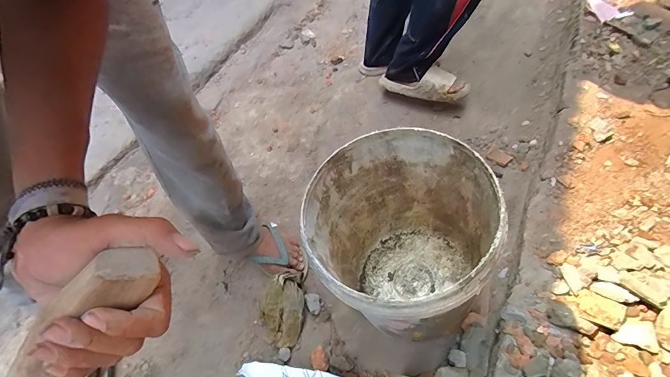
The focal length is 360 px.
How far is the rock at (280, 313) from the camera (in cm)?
79.6
